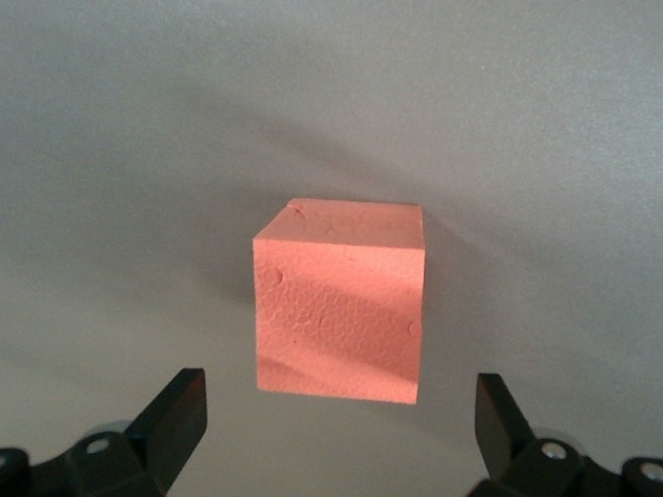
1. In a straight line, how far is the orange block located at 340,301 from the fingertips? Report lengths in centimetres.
3.8 cm
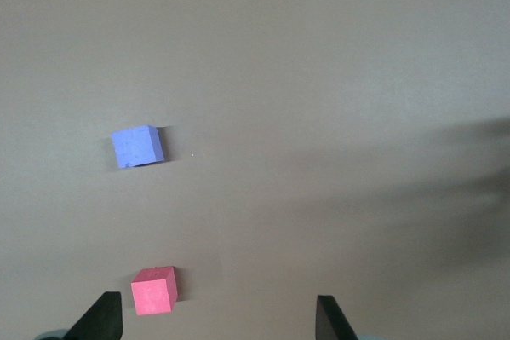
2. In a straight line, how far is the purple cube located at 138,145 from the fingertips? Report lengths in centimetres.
41.0 cm
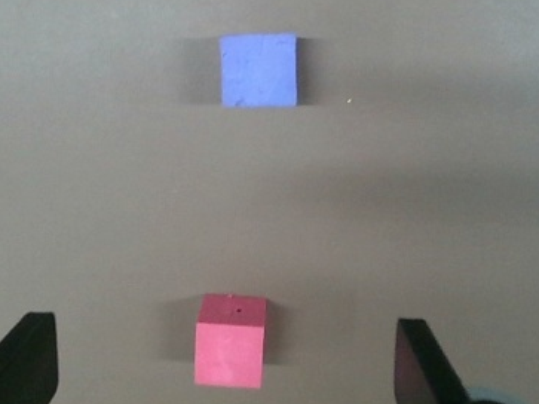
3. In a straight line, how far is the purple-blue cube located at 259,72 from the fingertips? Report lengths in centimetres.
32.8 cm
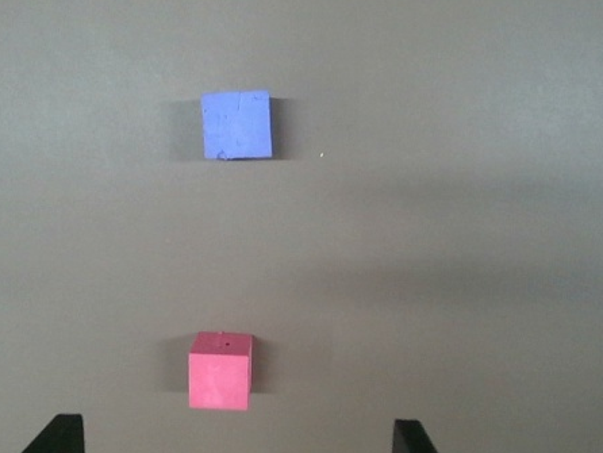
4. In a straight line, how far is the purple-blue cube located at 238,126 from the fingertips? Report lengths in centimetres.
35.8 cm
